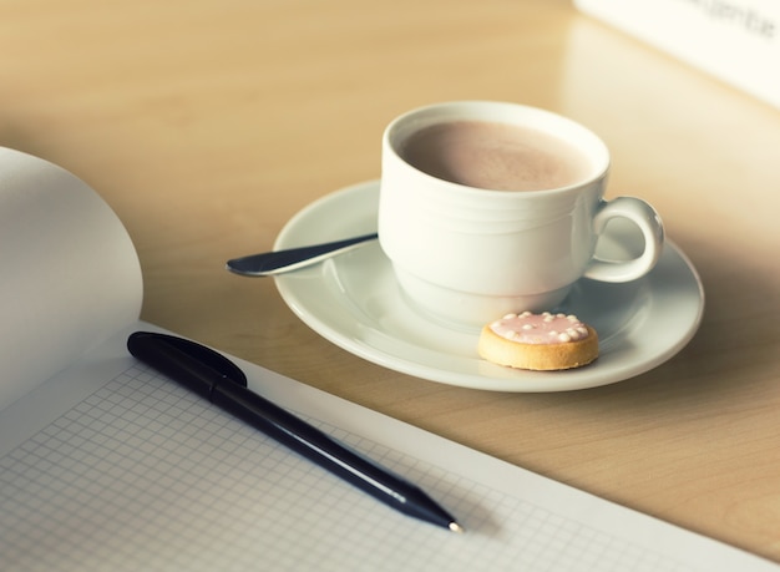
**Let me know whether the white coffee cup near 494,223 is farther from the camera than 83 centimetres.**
no

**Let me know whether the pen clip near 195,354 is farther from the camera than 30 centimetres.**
yes

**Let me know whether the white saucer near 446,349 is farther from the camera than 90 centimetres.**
no

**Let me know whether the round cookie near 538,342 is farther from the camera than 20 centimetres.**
yes

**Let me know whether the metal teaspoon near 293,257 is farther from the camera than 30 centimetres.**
yes

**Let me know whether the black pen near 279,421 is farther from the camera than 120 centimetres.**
no

